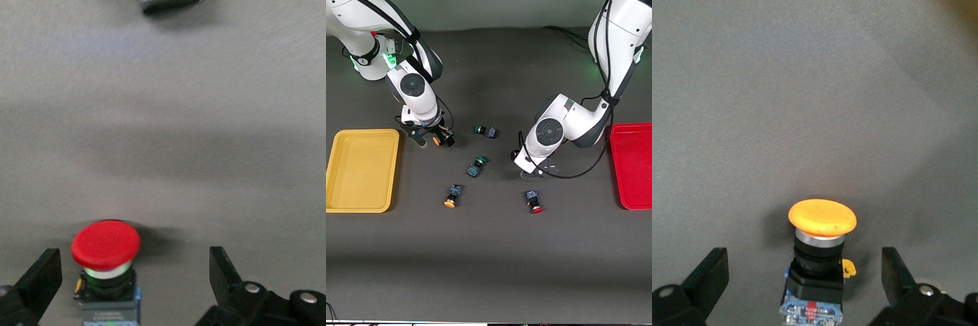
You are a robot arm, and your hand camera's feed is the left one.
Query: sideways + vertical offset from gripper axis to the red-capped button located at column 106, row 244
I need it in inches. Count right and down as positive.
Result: (-0.6, -0.8)
